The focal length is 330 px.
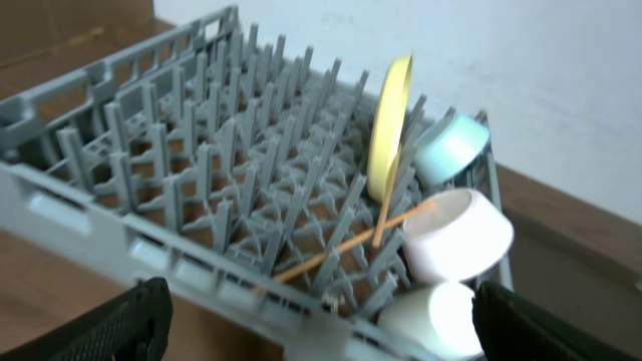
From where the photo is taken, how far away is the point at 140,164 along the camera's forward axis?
1.335 ft

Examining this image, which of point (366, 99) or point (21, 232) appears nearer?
point (21, 232)

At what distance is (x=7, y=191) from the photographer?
10.72 inches

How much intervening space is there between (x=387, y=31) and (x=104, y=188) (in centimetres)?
49.3

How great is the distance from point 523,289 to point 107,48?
2.498 feet

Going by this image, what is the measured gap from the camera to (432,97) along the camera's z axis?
0.62 metres

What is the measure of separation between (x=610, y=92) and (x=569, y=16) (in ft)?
0.49

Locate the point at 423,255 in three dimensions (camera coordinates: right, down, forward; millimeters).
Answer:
(102, 75, 329)

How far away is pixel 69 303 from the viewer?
11.27 inches

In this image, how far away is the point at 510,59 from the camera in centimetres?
53.8

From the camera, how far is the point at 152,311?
86mm

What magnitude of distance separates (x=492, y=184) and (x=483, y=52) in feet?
0.87

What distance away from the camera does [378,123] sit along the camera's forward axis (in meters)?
0.33

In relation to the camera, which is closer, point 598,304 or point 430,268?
point 430,268

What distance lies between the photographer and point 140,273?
287 millimetres

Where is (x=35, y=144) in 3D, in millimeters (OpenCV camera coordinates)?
(-294, -37, 329)

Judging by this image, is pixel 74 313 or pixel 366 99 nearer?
pixel 74 313
